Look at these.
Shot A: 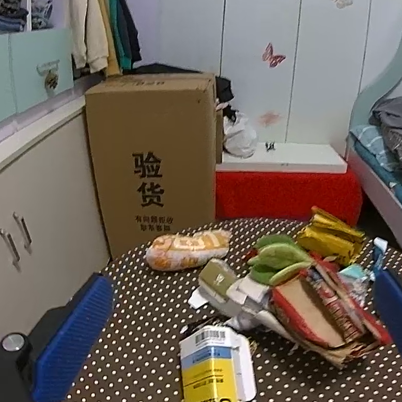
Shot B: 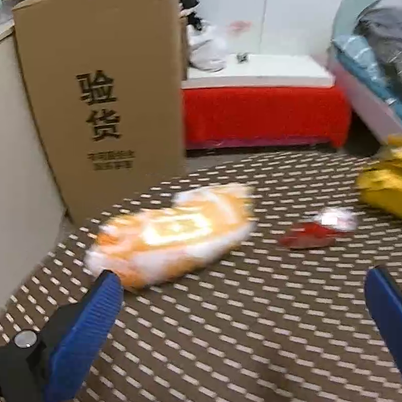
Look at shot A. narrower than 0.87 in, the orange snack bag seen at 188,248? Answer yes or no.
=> No.
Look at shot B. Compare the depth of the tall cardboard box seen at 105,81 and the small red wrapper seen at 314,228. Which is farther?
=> The tall cardboard box.
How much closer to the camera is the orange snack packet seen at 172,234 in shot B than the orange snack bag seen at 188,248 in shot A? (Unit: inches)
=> 9.0 in.
